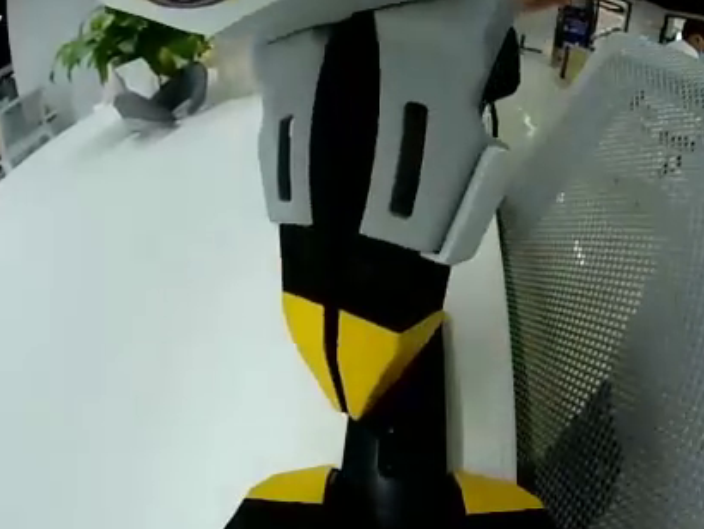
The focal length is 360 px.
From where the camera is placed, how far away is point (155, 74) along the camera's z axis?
1.684ft

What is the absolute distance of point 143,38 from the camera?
17.71 inches

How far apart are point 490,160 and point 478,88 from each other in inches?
0.66

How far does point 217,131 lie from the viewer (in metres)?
0.443

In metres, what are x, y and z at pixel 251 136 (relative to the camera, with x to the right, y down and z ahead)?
(-0.123, -0.153, 0.407)

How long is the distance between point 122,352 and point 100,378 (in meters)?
0.022

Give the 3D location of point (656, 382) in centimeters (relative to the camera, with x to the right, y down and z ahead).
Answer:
(12.6, 4.8, 10.5)

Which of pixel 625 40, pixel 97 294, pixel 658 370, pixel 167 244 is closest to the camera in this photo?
pixel 658 370

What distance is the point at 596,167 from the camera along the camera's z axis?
173mm

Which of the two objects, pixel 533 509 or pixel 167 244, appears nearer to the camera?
pixel 533 509

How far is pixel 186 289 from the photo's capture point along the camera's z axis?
0.215 meters

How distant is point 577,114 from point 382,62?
0.187 metres

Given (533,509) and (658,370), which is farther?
(658,370)

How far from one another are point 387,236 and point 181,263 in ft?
0.626

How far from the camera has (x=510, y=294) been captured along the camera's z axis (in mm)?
203

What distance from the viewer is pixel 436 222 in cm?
8.5

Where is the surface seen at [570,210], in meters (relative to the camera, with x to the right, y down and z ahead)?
(0.128, -0.034, 0.186)

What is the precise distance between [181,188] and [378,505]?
0.323m

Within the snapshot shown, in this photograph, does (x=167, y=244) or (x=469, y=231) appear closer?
(x=469, y=231)

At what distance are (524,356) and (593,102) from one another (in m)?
0.169

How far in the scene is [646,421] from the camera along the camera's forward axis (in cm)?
10.2

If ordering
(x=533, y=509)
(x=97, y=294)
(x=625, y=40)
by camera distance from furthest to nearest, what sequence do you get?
(x=97, y=294) → (x=625, y=40) → (x=533, y=509)

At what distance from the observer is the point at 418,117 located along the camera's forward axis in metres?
0.083
